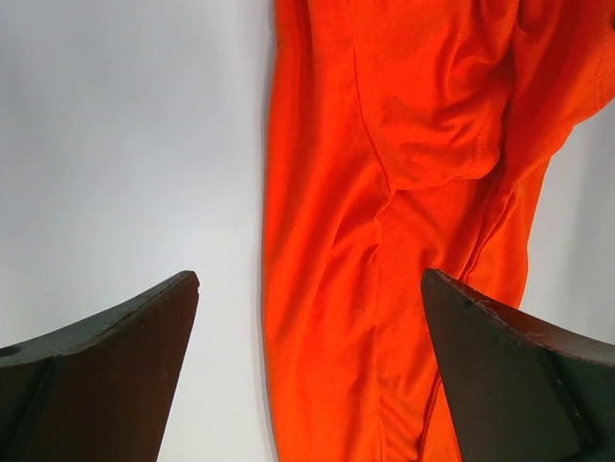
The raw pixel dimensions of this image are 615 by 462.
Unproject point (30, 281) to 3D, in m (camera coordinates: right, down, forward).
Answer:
(-0.156, 0.028, 0.220)

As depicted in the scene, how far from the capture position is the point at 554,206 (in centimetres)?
33.4

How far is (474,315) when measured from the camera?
4.00 inches

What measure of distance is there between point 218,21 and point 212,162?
0.246 feet

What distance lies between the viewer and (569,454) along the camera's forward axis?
6.8 centimetres

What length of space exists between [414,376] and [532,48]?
0.269m

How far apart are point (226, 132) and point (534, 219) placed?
0.881 ft

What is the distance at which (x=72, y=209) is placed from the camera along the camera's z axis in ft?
0.704

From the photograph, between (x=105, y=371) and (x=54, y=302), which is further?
(x=54, y=302)

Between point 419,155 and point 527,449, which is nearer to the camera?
point 527,449

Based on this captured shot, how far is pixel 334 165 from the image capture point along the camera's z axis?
0.246 m

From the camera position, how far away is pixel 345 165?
0.815 ft

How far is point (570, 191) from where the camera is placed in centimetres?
33.4

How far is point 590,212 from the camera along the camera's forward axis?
0.352 m

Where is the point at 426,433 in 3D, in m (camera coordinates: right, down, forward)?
(0.116, 0.196, 0.373)

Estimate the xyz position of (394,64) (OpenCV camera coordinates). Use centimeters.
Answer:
(5.4, -10.2, 23.8)

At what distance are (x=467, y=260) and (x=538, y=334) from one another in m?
0.235

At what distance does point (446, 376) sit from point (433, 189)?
0.610ft

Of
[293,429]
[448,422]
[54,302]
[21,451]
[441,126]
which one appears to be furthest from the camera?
[448,422]

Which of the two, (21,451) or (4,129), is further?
(4,129)

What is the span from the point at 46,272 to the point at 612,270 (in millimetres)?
494

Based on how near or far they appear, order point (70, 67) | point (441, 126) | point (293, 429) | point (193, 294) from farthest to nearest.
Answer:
point (293, 429) > point (441, 126) > point (70, 67) > point (193, 294)

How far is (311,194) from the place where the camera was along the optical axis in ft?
0.802
